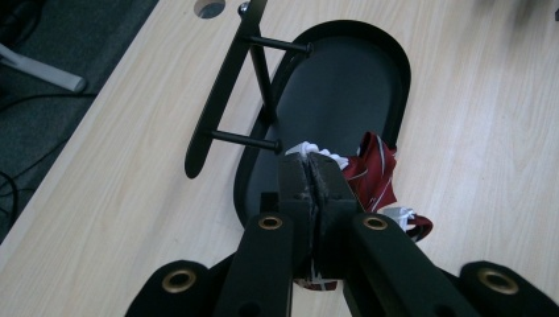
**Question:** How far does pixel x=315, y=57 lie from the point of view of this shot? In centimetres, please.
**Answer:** 37.4

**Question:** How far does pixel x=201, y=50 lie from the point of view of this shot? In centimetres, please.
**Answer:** 40.3

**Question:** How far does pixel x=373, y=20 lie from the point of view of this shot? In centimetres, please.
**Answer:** 39.2

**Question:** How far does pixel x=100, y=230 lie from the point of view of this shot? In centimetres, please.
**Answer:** 33.8

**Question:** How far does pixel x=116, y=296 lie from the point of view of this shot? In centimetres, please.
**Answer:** 31.3

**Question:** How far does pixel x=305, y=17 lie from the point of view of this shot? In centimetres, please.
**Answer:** 40.4

